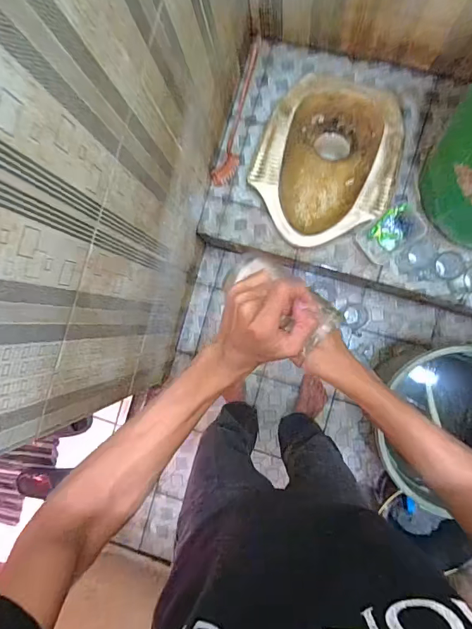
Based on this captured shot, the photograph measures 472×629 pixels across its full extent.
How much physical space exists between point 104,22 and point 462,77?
99.6 cm

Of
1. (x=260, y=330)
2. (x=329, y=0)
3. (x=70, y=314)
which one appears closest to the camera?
(x=260, y=330)

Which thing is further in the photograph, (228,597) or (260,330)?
(228,597)

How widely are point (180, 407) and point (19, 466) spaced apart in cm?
142.7

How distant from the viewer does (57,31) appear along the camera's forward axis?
0.470 meters

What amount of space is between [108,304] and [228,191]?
608 mm

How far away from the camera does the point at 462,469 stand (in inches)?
14.84

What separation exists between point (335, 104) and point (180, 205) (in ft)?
1.912

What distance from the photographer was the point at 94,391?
866 mm

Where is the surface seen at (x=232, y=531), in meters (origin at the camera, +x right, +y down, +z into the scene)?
(-0.005, 0.308, 0.579)

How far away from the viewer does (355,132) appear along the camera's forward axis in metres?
1.276

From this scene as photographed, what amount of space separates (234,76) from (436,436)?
3.716ft

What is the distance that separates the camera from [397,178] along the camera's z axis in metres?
1.161

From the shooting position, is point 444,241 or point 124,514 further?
point 444,241

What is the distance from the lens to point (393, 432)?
1.326 feet

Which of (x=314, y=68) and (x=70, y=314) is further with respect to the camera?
(x=314, y=68)

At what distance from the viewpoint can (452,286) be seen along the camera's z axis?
111.8cm

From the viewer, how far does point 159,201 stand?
908mm

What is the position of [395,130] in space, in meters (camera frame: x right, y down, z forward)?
(0.449, -0.516, 1.147)

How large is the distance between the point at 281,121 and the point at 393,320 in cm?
71.5

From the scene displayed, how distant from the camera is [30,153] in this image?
48.4 centimetres

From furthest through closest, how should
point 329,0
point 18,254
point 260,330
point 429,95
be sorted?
1. point 429,95
2. point 329,0
3. point 18,254
4. point 260,330

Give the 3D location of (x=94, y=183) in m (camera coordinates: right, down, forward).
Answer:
(-0.220, -0.204, 0.635)
